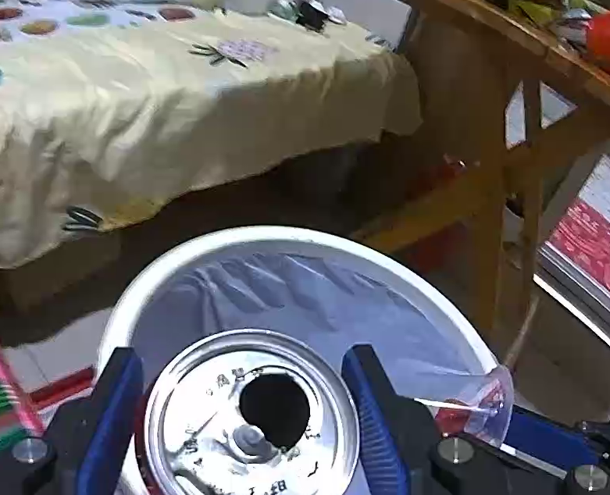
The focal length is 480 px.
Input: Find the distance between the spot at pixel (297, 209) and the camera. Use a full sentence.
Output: The scene depth at the spot at pixel (297, 209) is 1178 millimetres.
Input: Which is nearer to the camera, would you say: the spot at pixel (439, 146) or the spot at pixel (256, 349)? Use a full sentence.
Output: Of the spot at pixel (256, 349) and the spot at pixel (439, 146), the one nearer the lens is the spot at pixel (256, 349).
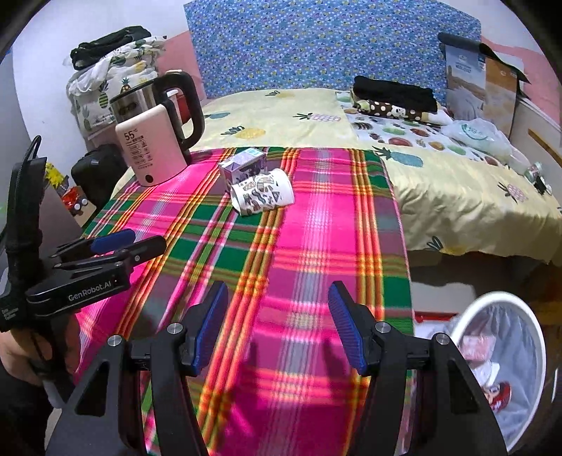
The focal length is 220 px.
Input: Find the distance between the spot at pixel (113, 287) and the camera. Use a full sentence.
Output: The scene depth at the spot at pixel (113, 287) is 113 millimetres.
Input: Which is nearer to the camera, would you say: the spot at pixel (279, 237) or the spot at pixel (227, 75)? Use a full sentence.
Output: Of the spot at pixel (227, 75) and the spot at pixel (279, 237), the one nearer the lens is the spot at pixel (279, 237).
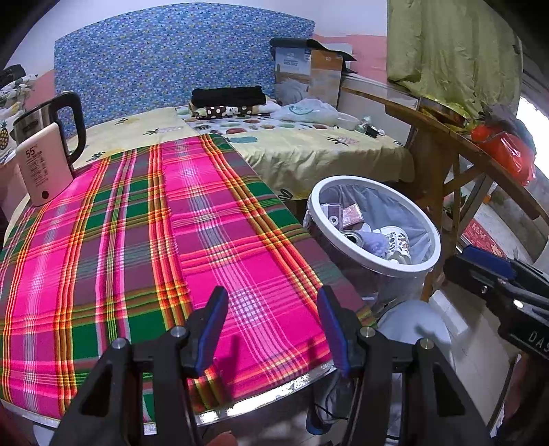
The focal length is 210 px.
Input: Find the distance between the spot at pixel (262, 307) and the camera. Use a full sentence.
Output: The scene depth at the spot at pixel (262, 307) is 184 millimetres.
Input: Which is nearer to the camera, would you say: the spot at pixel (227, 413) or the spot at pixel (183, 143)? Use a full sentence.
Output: Of the spot at pixel (183, 143) and the spot at pixel (227, 413), the one nearer the lens is the spot at pixel (227, 413).
